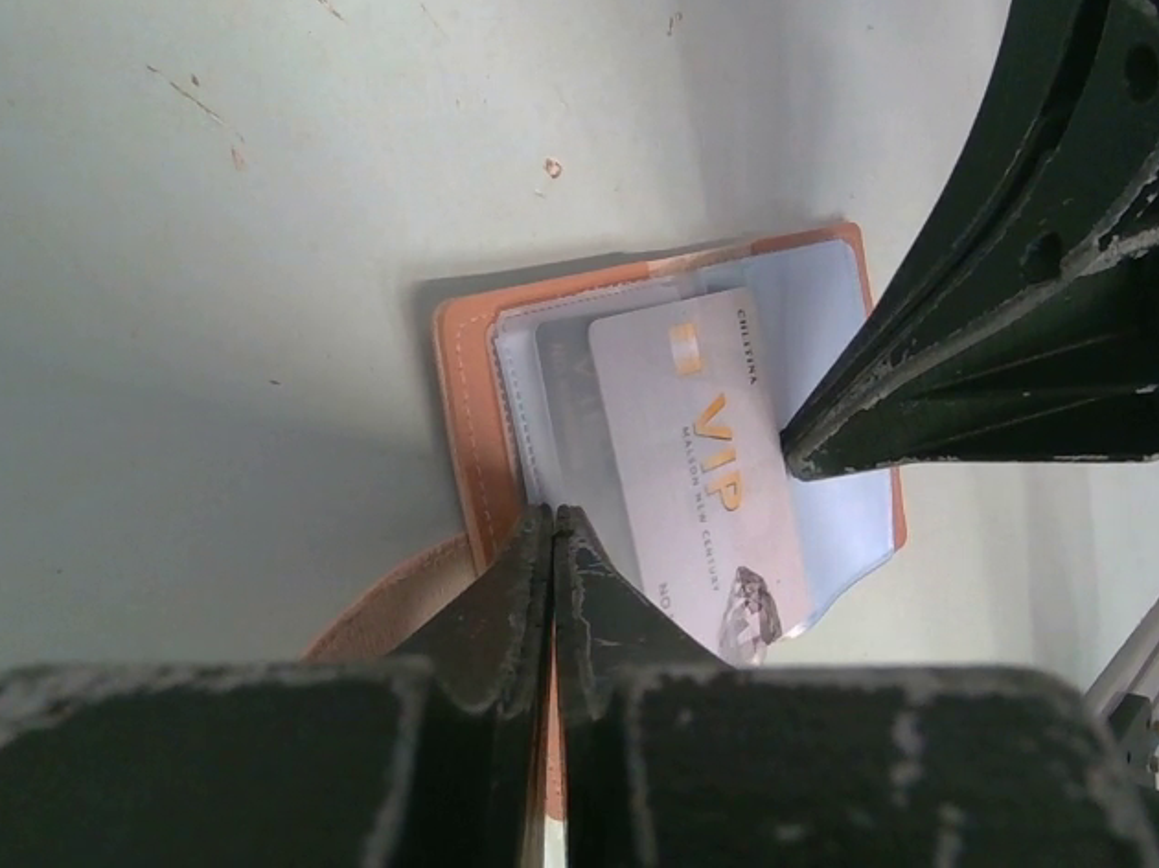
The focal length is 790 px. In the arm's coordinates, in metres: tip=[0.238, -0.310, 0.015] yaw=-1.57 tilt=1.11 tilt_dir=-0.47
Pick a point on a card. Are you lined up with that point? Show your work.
Card: pixel (679, 352)
Going straight down, the gripper lands at: (520, 520)
Error right in the picture ≈ 0.038 m
Error up in the picture ≈ 0.036 m
Picture right, in the arm's axes = (cos(yaw), sin(yaw)) = (cos(-1.57), sin(-1.57)) = (0.001, -1.000)
Picture up, in the arm's axes = (-sin(yaw), cos(yaw)) = (1.000, 0.001)
Move = error right × picture right + error up × picture up = 0.038 × (0.001, -1.000) + 0.036 × (1.000, 0.001) = (0.036, -0.038) m
New position = tip + move = (0.238, -0.310) + (0.036, -0.038) = (0.274, -0.348) m
Length of the move = √(0.036² + (-0.038)²) = 0.052 m
Lined up (within 0.02 m)? 0.052 ≥ 0.02, so no
